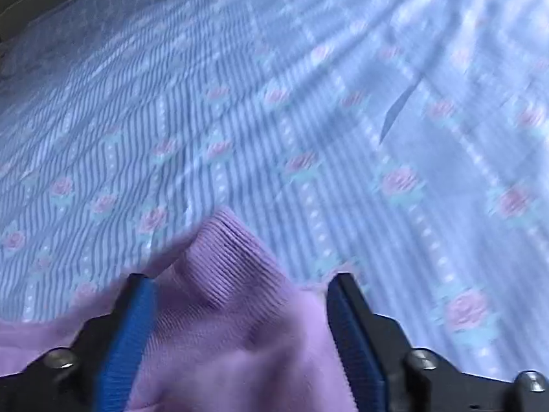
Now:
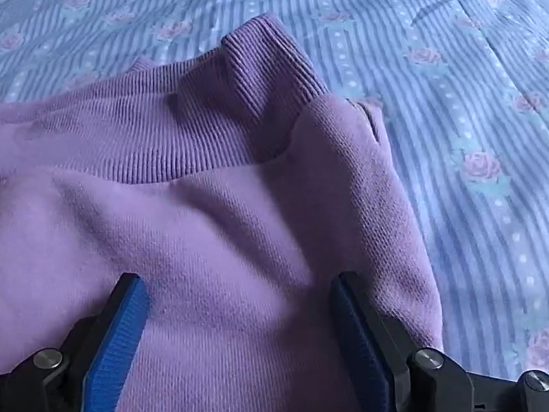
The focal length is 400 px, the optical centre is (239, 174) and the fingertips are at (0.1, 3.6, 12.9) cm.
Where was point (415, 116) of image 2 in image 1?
[393, 273]
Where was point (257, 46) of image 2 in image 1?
[221, 253]
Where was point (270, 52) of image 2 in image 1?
[235, 255]
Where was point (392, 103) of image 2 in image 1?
[369, 267]
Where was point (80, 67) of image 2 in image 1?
[80, 276]
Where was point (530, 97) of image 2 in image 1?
[518, 189]
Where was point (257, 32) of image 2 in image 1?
[219, 235]
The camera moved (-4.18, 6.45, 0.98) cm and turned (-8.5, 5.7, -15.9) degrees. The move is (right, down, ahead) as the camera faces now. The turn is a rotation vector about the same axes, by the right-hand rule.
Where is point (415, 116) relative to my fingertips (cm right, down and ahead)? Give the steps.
Match in image 1: (393, 273)
Lens distortion: too large to triangulate
Estimated depth ≈ 17.8 cm
Right of the camera ≈ 8.4 cm
Down from the camera ≈ -2.8 cm
Offset = (right, down, depth) - fingertips = (8.4, -2.8, 17.8) - (0.1, 3.6, 12.9) = (8.3, -6.4, 4.9) cm
Between the fingers? no
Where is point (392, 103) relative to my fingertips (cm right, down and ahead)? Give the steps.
Match in image 1: (369, 267)
Lens distortion: too large to triangulate
Estimated depth ≈ 18.5 cm
Right of the camera ≈ 7.5 cm
Down from the camera ≈ -3.5 cm
Offset = (right, down, depth) - fingertips = (7.5, -3.5, 18.5) - (0.1, 3.6, 12.9) = (7.4, -7.1, 5.6) cm
Between the fingers? no
